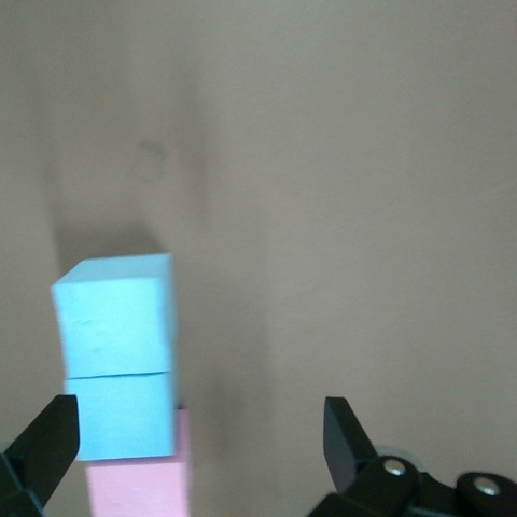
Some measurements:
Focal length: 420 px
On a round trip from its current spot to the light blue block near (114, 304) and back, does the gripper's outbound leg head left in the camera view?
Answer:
Yes.
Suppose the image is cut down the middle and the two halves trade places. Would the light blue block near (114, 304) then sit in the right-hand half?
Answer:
Yes.
